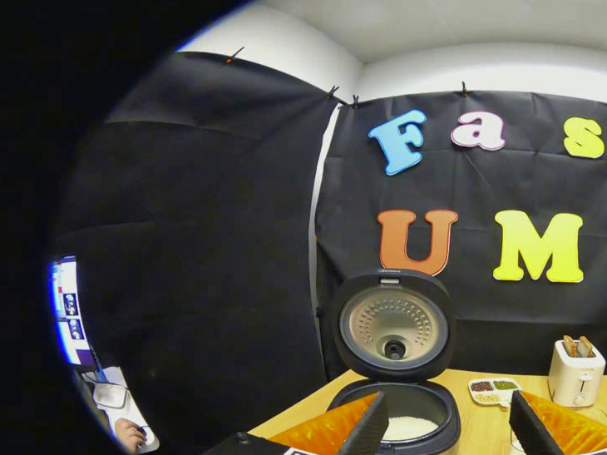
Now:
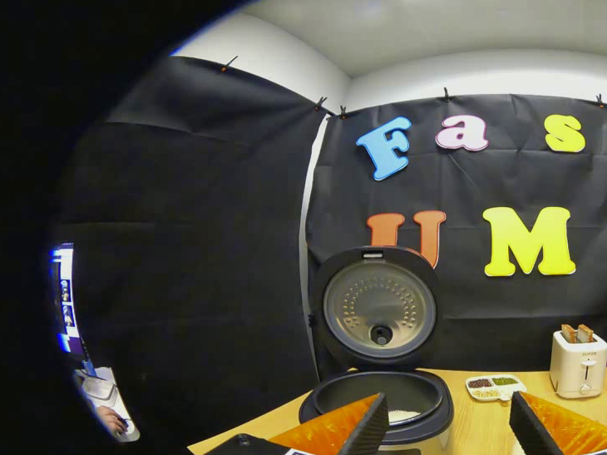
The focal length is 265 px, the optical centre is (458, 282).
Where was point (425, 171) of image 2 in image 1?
[438, 168]
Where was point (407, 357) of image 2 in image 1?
[417, 370]
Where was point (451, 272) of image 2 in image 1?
[459, 272]
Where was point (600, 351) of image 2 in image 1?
[597, 367]
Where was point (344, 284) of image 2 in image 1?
[361, 304]
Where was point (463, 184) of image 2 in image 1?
[477, 184]
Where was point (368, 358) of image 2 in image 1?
[379, 369]
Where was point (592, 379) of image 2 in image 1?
[587, 392]
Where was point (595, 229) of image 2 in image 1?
[606, 238]
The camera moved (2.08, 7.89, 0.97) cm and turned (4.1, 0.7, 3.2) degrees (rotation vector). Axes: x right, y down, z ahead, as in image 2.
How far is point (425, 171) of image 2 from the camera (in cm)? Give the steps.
Same point in image 1: (438, 168)
Lens distortion: too large to triangulate
Depth: about 102.3 cm
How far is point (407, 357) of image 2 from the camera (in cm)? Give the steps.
Same point in image 1: (417, 370)
Lens distortion: too large to triangulate
Depth: about 46.2 cm
